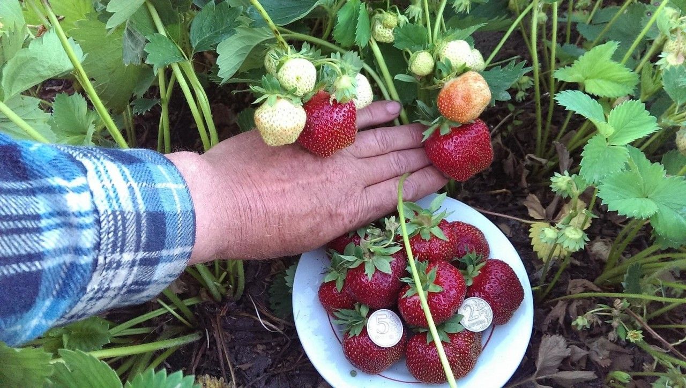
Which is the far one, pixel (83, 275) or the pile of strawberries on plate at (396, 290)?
The pile of strawberries on plate at (396, 290).
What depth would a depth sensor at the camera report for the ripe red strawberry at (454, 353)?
470 millimeters.
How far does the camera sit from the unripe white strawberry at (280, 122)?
440 millimeters.
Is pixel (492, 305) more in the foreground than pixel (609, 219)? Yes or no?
Yes.
